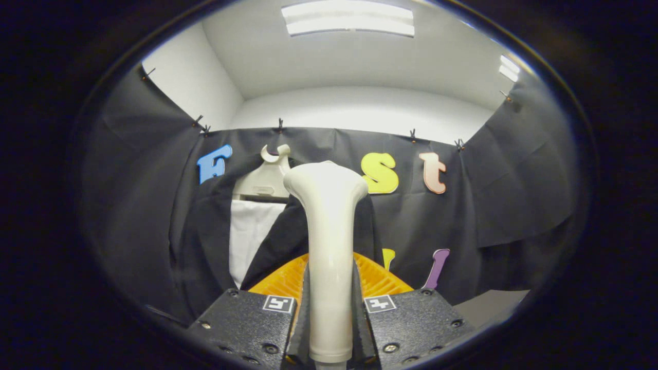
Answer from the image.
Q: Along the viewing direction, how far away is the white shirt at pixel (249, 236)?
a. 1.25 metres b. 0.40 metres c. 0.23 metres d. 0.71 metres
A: c
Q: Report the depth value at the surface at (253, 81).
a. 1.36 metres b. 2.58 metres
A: a
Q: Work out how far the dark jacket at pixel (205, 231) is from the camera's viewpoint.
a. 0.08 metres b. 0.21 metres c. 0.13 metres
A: b
